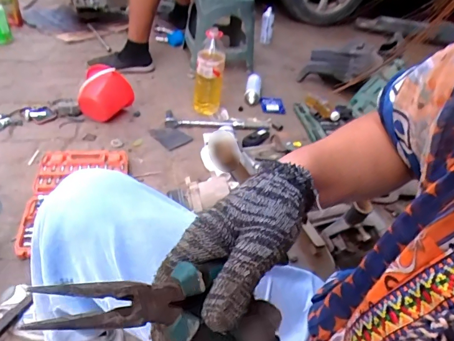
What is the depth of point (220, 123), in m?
1.43
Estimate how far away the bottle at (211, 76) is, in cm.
141.8
